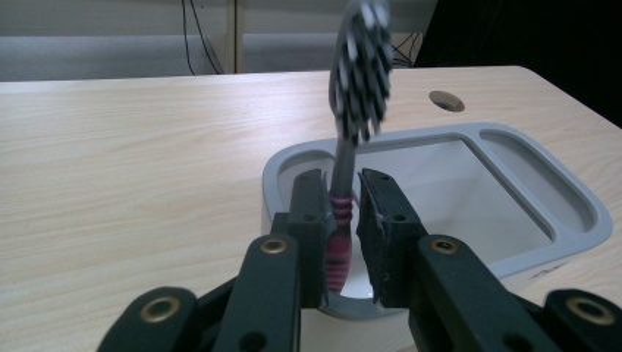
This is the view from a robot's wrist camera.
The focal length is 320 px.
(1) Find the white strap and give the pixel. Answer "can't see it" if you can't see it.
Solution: can't see it
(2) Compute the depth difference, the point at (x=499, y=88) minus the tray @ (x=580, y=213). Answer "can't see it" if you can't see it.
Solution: Along the optical axis, the point at (x=499, y=88) is offset behind the tray @ (x=580, y=213) by 33.0 cm.
